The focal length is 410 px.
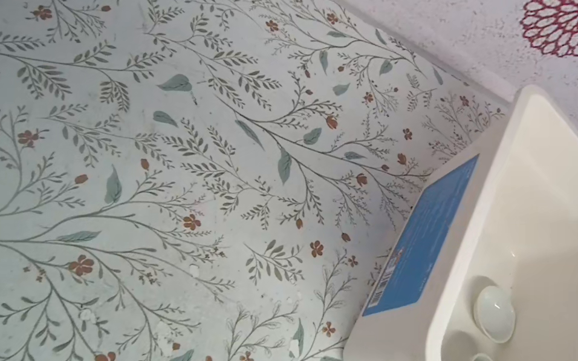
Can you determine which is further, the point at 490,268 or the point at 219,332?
the point at 490,268

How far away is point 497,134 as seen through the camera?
0.373 m

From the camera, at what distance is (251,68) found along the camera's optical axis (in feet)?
1.581

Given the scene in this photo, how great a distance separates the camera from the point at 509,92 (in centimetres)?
68.2

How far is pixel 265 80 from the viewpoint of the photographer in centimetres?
48.3

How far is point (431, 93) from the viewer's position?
587 mm

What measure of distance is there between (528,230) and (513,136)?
0.213 m

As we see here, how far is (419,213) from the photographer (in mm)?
459

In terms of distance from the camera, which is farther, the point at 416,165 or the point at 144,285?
the point at 416,165

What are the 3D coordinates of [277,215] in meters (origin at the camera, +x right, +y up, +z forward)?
(-0.009, -0.035, 0.431)

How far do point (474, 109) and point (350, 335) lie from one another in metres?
0.407

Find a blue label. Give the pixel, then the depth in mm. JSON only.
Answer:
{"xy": [422, 239], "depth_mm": 396}

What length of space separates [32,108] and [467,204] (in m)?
0.376

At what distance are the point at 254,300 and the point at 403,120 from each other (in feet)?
1.005

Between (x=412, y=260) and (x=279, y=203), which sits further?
(x=279, y=203)

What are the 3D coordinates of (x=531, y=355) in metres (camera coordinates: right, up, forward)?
(0.283, -0.192, 0.421)

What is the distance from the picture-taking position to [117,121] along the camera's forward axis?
16.01 inches

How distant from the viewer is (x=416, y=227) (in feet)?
1.419
